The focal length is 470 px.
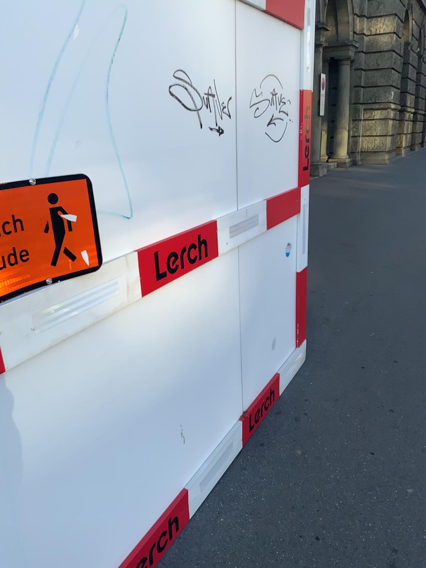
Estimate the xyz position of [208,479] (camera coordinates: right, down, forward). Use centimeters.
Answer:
(-1, 86, 201)

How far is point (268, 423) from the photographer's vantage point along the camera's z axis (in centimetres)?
242

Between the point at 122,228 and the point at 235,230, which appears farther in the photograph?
the point at 235,230

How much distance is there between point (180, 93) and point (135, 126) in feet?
0.91

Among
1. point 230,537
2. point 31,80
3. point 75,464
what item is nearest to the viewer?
point 31,80

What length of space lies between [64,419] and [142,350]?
35 centimetres

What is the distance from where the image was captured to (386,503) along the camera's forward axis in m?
1.91

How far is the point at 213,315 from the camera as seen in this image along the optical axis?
1940 mm

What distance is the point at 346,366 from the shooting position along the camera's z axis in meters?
2.95

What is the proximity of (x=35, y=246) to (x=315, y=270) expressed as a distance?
3.89 meters

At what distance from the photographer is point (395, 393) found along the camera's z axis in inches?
104

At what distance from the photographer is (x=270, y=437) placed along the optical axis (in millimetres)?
2316

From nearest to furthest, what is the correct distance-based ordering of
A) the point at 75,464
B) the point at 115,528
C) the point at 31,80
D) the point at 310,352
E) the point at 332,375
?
the point at 31,80 < the point at 75,464 < the point at 115,528 < the point at 332,375 < the point at 310,352

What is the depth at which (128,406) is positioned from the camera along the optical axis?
149 centimetres

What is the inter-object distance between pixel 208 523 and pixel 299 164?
1813mm

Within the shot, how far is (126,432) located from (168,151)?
0.91m

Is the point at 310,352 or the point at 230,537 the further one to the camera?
the point at 310,352

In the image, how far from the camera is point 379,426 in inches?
93.4

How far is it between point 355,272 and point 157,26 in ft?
12.0

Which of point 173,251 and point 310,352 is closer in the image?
point 173,251

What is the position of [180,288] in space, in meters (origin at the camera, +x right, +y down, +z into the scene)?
(-0.12, 0.04, 1.69)

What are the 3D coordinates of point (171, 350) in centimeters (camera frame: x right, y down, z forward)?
(-15, 26, 168)

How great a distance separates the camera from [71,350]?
4.06 feet
